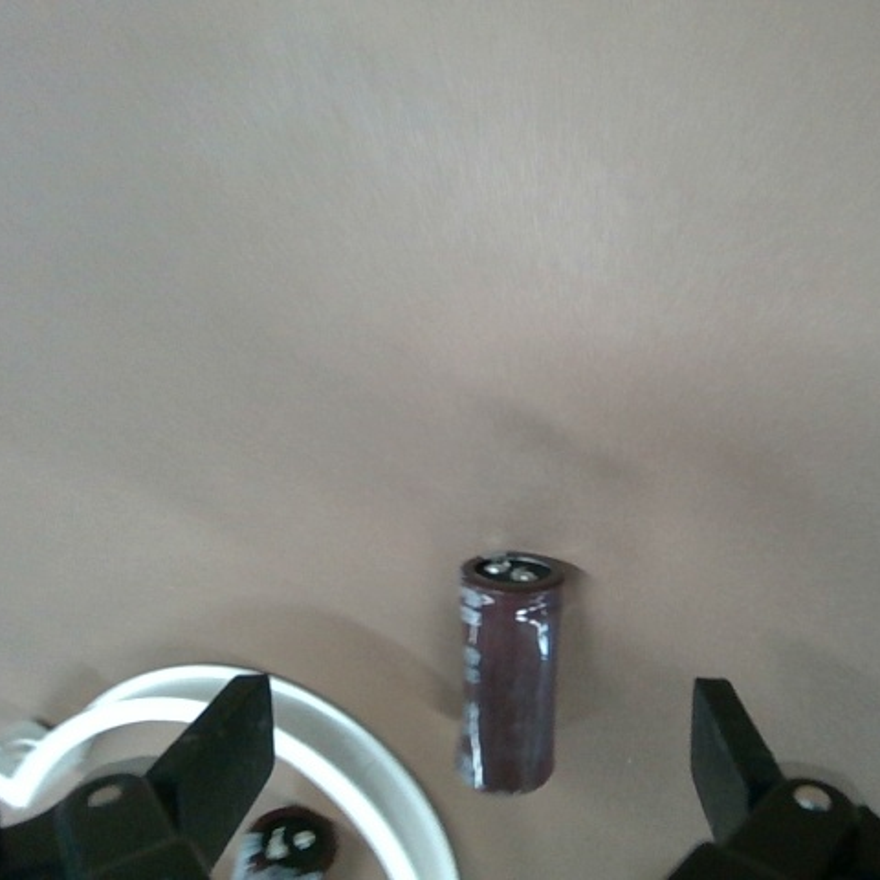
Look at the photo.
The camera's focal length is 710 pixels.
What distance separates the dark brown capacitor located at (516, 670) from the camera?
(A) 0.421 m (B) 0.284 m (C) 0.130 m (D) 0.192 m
(D) 0.192 m
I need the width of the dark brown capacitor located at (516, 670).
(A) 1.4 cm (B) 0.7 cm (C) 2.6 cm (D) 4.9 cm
(C) 2.6 cm
